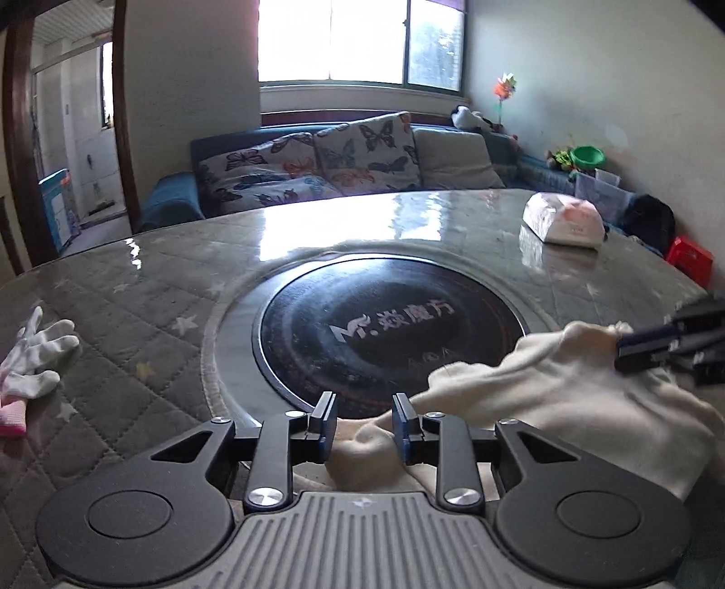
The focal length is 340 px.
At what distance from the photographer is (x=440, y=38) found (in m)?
2.103

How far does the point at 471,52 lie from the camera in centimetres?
213.1

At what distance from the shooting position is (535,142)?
206.7 cm

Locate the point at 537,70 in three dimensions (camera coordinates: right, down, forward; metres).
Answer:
(1.305, -1.868, 1.737)

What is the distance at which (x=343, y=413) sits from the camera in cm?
20.1

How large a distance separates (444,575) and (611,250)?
0.604 meters

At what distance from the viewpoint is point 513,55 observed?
1837 mm

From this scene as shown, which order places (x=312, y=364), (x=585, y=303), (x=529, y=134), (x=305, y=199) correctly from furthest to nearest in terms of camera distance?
(x=529, y=134), (x=305, y=199), (x=585, y=303), (x=312, y=364)

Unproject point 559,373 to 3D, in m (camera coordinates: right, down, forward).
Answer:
(0.131, 0.037, 0.195)

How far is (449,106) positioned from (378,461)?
9.876ft

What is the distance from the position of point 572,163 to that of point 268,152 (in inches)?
78.55

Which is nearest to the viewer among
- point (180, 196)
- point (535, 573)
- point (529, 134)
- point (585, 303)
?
point (535, 573)

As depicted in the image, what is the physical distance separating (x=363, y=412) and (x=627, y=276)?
44.2 cm

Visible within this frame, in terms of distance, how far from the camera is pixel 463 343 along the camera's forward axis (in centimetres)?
25.8

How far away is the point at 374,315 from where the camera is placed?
0.932 ft

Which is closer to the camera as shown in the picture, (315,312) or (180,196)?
(315,312)

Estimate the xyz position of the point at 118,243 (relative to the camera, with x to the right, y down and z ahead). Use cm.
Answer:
(-38.7, -11.8, 41.3)

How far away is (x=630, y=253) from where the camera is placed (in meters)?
0.454

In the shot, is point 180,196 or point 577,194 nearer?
point 180,196

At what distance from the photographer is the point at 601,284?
0.350m

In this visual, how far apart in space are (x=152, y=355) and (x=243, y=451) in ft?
0.627

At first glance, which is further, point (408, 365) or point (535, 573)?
point (408, 365)

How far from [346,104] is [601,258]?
2389mm
